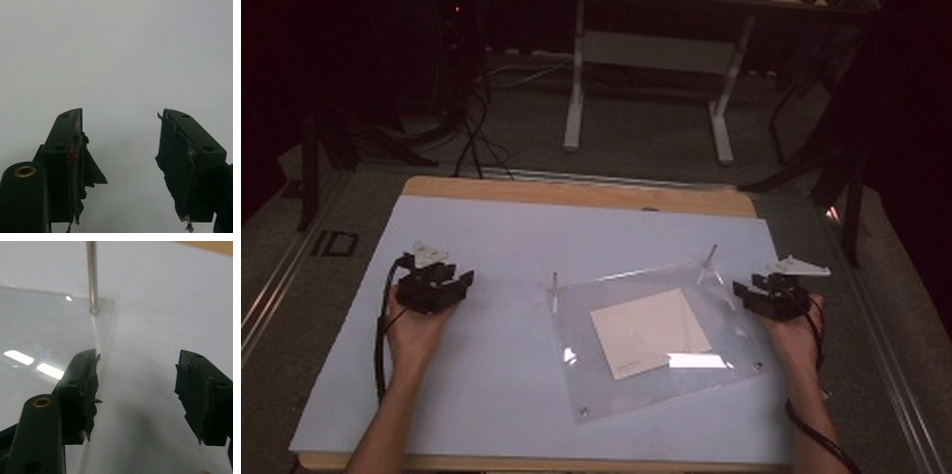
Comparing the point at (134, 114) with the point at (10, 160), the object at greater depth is the point at (134, 114).
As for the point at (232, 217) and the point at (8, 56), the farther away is the point at (8, 56).
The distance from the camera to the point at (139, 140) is 17 centimeters.
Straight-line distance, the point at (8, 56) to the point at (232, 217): 19 centimeters.
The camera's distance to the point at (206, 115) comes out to 18 centimeters.
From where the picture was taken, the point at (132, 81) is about 20 centimeters away.
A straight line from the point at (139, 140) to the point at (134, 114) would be 2 centimeters long.
